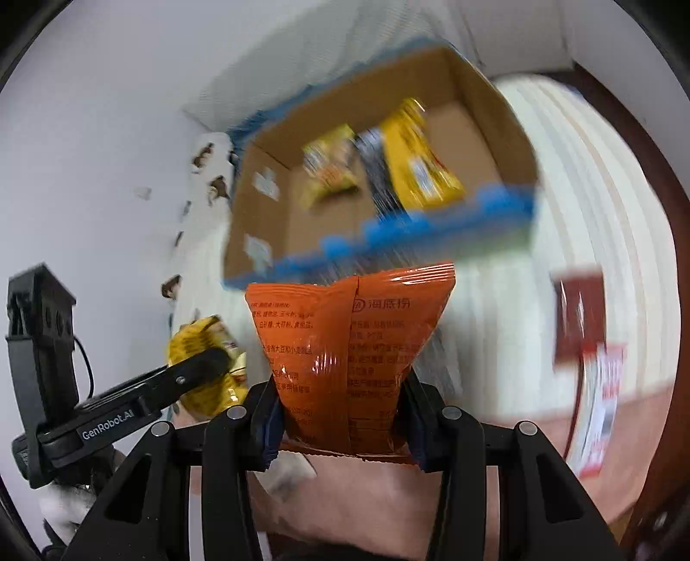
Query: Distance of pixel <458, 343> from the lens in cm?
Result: 24.4 centimeters
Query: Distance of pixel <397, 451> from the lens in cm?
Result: 8.5 centimeters
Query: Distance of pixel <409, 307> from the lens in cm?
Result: 8.6 centimeters
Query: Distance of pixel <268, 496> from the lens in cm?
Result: 33.3 centimeters
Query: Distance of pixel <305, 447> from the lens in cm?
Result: 9.1 centimeters
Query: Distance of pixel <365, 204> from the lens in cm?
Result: 34.2 centimeters
